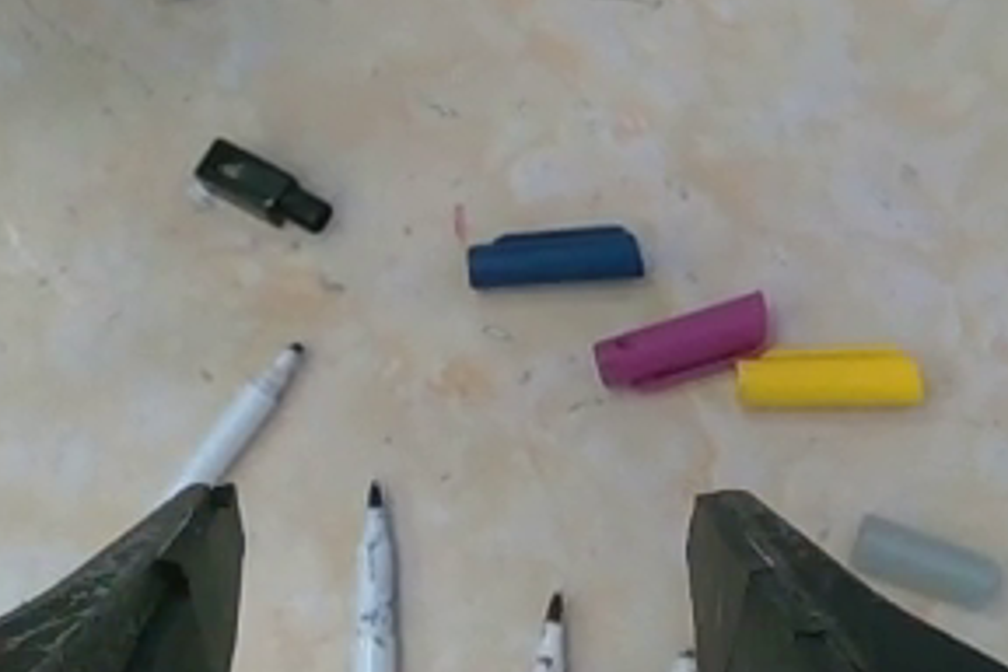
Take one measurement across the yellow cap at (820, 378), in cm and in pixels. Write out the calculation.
Real span ≈ 4.1 cm
Endpoints: (740, 378), (922, 378)
Span in pixels = 922 - 740 = 182 px
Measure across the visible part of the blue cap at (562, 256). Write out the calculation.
Real span ≈ 4.0 cm
Endpoints: (471, 265), (638, 249)
Span in pixels = √((638 - 471)² + (265 - 249)²) = 168 px
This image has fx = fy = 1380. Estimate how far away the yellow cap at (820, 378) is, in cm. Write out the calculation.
Depth = focal length · real span / span in pixels = 1380 · 4.1 / 182 = 31.1 cm
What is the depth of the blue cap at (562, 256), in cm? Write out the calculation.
Depth = focal length · real span / span in pixels = 1380 · 4.0 / 168 = 32.9 cm
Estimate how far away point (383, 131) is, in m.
0.352
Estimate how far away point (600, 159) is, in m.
0.345
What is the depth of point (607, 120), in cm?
34.8
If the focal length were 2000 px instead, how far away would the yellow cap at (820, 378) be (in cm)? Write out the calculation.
Depth = focal length · real span / span in pixels = 2000 · 4.1 / 182 = 45.1 cm
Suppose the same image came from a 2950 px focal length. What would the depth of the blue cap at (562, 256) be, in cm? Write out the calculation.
Depth = focal length · real span / span in pixels = 2950 · 4.0 / 168 = 70.2 cm
